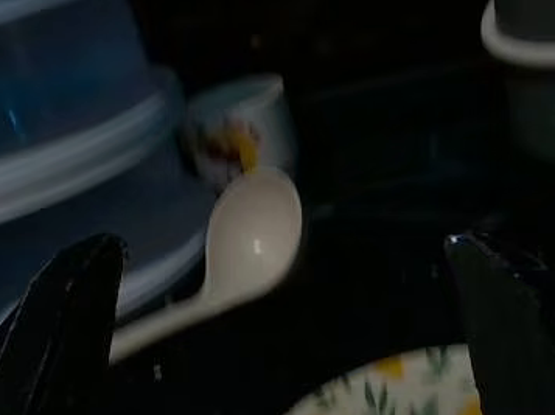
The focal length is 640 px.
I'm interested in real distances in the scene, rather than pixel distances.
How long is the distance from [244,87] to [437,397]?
311 millimetres

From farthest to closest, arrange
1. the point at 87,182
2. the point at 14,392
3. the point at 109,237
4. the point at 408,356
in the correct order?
1. the point at 87,182
2. the point at 408,356
3. the point at 109,237
4. the point at 14,392

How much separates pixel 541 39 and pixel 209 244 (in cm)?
24.5

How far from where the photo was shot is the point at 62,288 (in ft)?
0.275

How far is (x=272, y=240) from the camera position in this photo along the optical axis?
368 millimetres

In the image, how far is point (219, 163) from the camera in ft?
1.585

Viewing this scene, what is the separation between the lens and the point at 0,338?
76 millimetres

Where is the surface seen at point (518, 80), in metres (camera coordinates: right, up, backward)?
(0.162, 0.087, -0.432)

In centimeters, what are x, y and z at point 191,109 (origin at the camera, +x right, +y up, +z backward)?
(-6.9, 7.8, -49.8)

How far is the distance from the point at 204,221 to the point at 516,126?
0.234 m

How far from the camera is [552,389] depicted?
3.03 inches

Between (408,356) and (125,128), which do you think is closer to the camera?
(408,356)

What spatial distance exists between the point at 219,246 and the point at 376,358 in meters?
0.125

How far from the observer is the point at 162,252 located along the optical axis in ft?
1.412

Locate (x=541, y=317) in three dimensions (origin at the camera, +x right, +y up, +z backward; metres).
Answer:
(0.032, -0.013, -0.080)

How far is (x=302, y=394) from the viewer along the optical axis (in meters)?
0.306

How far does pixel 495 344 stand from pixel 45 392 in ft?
0.204

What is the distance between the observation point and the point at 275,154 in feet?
1.588

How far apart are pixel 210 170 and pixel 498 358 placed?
41.1cm

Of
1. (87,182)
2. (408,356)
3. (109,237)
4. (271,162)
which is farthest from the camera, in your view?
(271,162)

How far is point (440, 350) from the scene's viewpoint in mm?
295

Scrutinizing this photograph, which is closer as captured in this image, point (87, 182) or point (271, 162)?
point (87, 182)

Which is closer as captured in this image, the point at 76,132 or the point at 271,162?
the point at 76,132
